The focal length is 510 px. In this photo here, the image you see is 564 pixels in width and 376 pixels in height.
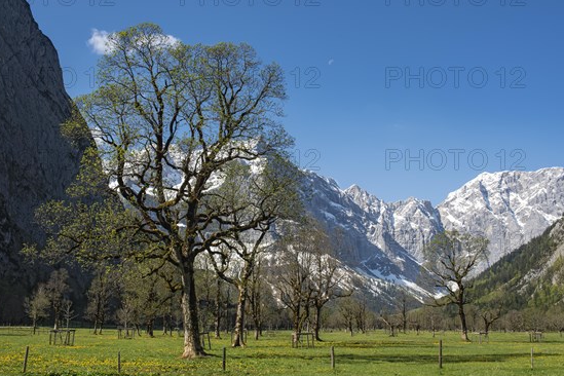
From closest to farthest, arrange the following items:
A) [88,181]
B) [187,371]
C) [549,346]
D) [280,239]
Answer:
[187,371], [88,181], [280,239], [549,346]

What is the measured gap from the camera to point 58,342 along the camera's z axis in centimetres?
6716

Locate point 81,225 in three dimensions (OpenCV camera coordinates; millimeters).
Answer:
(-16200, 3031, 41199)

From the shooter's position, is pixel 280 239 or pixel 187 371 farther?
pixel 280 239

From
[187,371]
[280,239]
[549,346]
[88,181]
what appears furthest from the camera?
[549,346]

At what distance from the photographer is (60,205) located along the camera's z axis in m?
39.9

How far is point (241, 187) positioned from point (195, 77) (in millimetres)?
14972

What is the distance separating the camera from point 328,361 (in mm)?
42794

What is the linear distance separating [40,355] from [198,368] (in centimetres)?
1703

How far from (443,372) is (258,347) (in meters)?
29.3

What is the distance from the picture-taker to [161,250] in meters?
43.8

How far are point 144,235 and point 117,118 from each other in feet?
33.7

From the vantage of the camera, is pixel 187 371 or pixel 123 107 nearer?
pixel 187 371

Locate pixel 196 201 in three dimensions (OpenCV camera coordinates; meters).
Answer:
(-7.34, 1.19, 43.85)

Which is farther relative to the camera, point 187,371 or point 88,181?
point 88,181

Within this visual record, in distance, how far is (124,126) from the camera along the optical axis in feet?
140

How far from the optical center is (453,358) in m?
50.4

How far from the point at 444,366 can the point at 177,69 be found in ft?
107

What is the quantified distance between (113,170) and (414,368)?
27749mm

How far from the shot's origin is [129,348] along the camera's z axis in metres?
55.5

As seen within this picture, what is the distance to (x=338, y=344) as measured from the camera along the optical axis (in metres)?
75.2

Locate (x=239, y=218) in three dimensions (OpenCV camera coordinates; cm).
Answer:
(-456, 327, 5508)

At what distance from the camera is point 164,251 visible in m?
43.0
